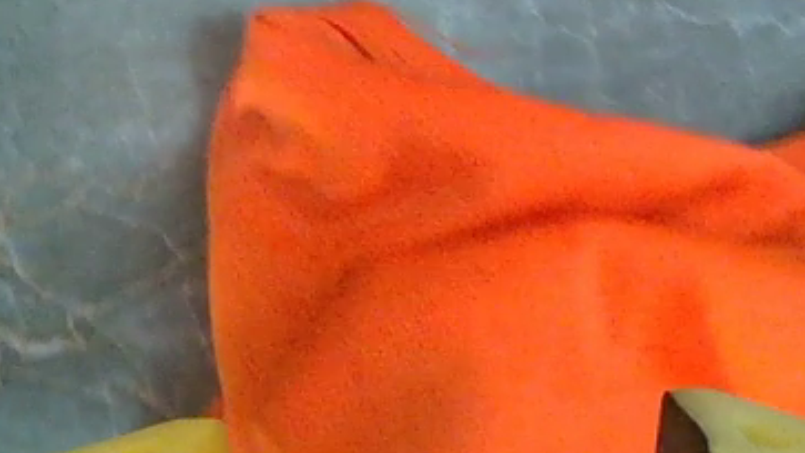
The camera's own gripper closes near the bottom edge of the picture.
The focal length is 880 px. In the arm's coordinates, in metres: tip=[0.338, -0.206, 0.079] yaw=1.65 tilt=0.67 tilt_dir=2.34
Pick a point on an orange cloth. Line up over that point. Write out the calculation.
Orange cloth: at (469, 278)
Where the gripper would land: (329, 362)
Offset right in the picture ≈ 0.021 m
Offset up in the picture ≈ 0.009 m
Picture right, in the arm's axes = (cos(yaw), sin(yaw)) = (cos(1.65), sin(1.65)) = (-0.079, 0.997)
Picture up, in the arm's axes = (-sin(yaw), cos(yaw)) = (-0.997, -0.079)
Move = offset right × picture right + offset up × picture up = 0.021 × (-0.079, 0.997) + 0.009 × (-0.997, -0.079) = (-0.011, 0.020) m
Target = tip + move = (0.338, -0.206) + (-0.011, 0.020) = (0.327, -0.186) m
Length of the move = √((-0.011)² + 0.020²) = 0.023 m
Lined up before the move (within 0.02 m)? 0.023 ≥ 0.02, so no
